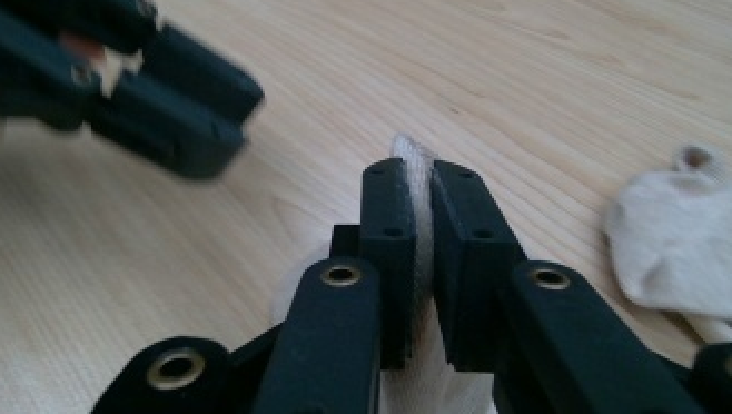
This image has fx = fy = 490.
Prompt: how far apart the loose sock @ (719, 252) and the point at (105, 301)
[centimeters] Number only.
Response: 22.6

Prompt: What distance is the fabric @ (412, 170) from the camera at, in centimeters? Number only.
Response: 10.1

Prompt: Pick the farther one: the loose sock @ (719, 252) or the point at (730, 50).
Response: point at (730, 50)

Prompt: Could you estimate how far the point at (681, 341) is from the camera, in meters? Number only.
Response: 0.175

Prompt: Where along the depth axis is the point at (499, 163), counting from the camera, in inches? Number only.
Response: 9.1

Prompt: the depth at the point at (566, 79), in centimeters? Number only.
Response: 27.7

